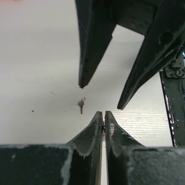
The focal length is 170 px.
Question: Estimate the distance that separates the key seen at (81, 105) and the black rail seen at (181, 108).
Answer: Going straight from the key seen at (81, 105) to the black rail seen at (181, 108) covers 28.0 centimetres.

Question: Of the key seen at (81, 105) and pixel (23, 32), which sits deeper in the scene?
Answer: Checking the key seen at (81, 105) against pixel (23, 32), the farther from the camera turns out to be pixel (23, 32).

Question: Let me know the depth of the black rail seen at (181, 108).
Answer: Measured from the camera, the black rail seen at (181, 108) is 45.2 centimetres away.

Question: What is the distance between the camera and pixel (59, 93)?
Answer: Relative to the camera, pixel (59, 93) sits at a depth of 44.4 centimetres.

Question: Work out which of pixel (183, 144) and pixel (28, 11) is closer to the camera.
Answer: Pixel (183, 144) and pixel (28, 11) differ in depth, and the closer of them is pixel (183, 144).

Question: From where this photo was taken, how far away is pixel (150, 133)?
Answer: Pixel (150, 133) is at a depth of 42.2 centimetres.

Question: If you measured from the camera, would pixel (24, 151) or pixel (72, 69) be closer?
Answer: Between pixel (72, 69) and pixel (24, 151), the nearer to the camera turns out to be pixel (24, 151).

